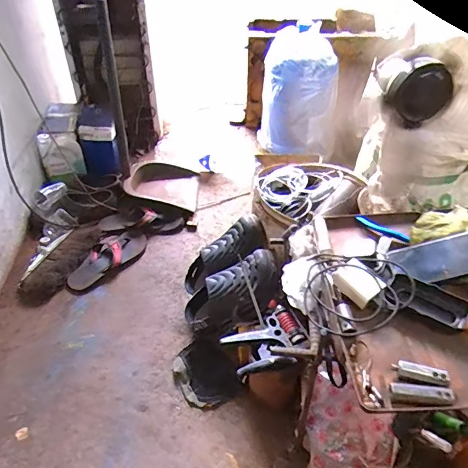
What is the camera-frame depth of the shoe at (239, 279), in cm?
95.4
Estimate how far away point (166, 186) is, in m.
1.360
